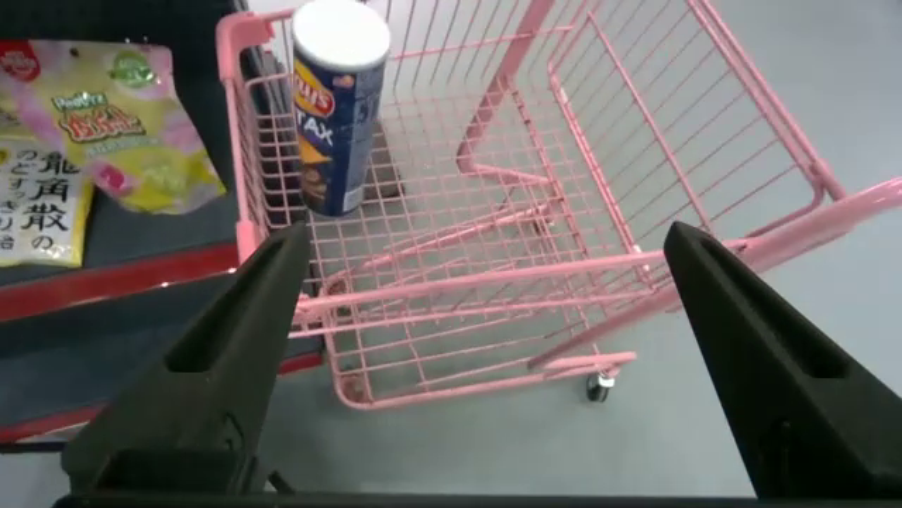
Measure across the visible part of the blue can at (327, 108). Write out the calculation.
Real size ≈ 6.7 cm
Edges: (295, 108), (378, 108)
Size in pixels = 378 − 295 = 83 px
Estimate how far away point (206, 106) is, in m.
0.658
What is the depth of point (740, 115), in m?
1.475
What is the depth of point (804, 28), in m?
1.724
